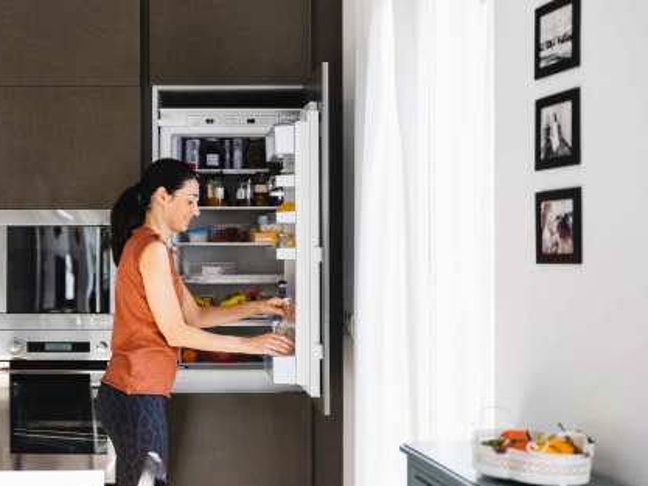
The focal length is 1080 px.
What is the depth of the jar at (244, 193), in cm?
423.4
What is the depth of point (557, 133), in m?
2.406
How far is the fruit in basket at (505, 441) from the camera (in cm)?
216.2
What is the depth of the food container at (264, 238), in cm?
399.2
